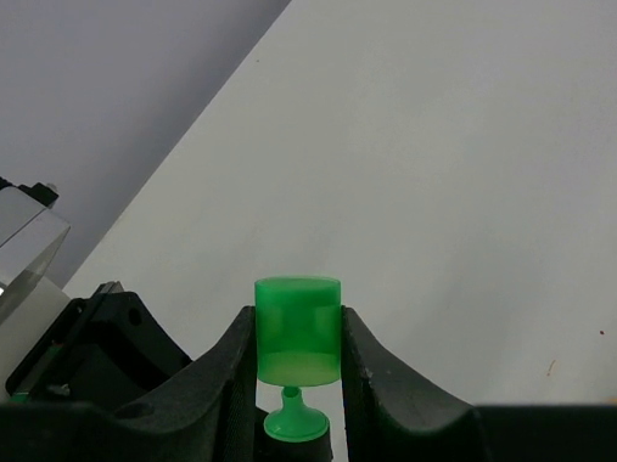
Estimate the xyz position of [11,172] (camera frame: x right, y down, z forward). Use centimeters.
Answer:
(-35.2, -7.0, 56.0)

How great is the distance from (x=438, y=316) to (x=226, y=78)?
52.3 centimetres

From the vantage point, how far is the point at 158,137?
694 mm

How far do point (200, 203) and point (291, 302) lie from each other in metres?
0.46

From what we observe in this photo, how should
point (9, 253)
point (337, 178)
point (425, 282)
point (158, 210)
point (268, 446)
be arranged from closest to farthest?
1. point (9, 253)
2. point (268, 446)
3. point (425, 282)
4. point (337, 178)
5. point (158, 210)

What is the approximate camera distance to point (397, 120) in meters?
0.52

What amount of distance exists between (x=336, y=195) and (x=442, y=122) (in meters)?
0.13

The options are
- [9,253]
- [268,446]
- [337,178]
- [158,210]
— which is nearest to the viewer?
[9,253]

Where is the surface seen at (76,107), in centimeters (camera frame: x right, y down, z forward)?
(-28.9, -15.3, 59.3)

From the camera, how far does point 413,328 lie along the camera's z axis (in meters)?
0.40

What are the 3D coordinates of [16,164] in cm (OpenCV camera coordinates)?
(-34.7, -7.9, 56.2)

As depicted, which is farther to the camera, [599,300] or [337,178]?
[337,178]

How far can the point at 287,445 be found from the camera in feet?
0.66

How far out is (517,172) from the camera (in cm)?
43.6

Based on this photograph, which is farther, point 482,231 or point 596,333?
point 482,231

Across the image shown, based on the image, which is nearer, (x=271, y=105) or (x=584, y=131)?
(x=584, y=131)

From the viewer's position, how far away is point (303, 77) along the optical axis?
2.024ft

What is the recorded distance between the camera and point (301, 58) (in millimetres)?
637

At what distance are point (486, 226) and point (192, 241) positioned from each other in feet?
1.04

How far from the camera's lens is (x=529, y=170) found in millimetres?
432

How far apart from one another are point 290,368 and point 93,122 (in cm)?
57.9

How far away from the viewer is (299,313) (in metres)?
0.14

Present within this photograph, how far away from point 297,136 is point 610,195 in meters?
0.33
